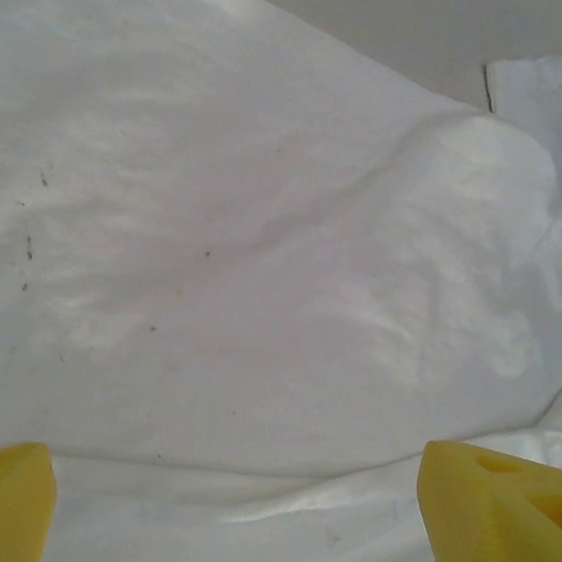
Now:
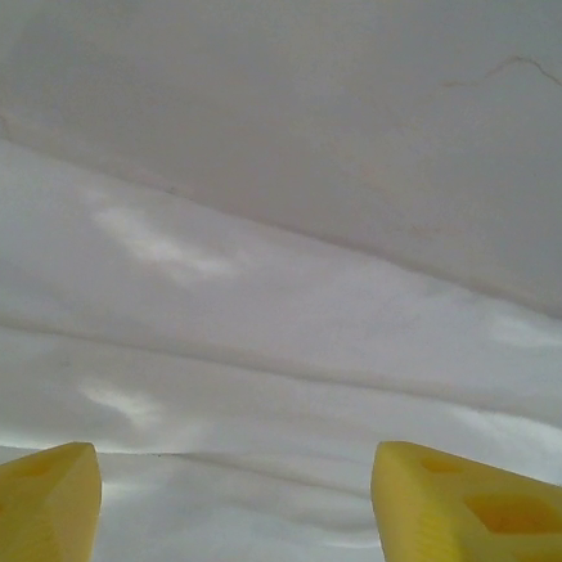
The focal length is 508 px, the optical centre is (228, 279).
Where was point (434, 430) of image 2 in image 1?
[320, 398]
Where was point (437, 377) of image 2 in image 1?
[317, 349]
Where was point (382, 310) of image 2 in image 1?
[255, 293]
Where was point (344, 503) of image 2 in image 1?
[242, 475]
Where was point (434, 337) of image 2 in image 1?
[308, 314]
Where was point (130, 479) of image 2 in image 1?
hidden
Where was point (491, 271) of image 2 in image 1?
[354, 251]
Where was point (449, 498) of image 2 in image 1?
on the gripper
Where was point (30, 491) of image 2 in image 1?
on the gripper
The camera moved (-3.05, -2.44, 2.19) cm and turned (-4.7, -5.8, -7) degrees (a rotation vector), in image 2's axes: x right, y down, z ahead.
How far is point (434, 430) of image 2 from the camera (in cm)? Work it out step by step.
Match in image 1: (320, 398)
Lens distortion: small
Without the rotation = (320, 398) rotated by (4.7, 5.8, 7) degrees = (359, 370)
Disparity in x = 359 - 434 = -75 px
Pixels from centre = 359 - 228 = 131 px
Depth = (focal length * move right - pixels from centre * move ahead) / disparity = (508 * (-3.05) - 131 * 2.19) / (-75) = (-1549.4 - 286.89) / (-75) = -1836.29 / (-75) = 24.5 cm
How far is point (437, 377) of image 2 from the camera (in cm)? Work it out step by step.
Match in image 1: (317, 349)
Lens distortion: small
Without the rotation = (317, 349) rotated by (4.7, 5.8, 7) degrees = (363, 322)
Disparity in x = 363 - 437 = -74 px
Pixels from centre = 363 - 228 = 135 px
Depth = (focal length * move right - pixels from centre * move ahead) / disparity = (508 * (-3.05) - 135 * 2.19) / (-74) = (-1549.4 - 295.65) / (-74) = -1845.05 / (-74) = 24.9 cm
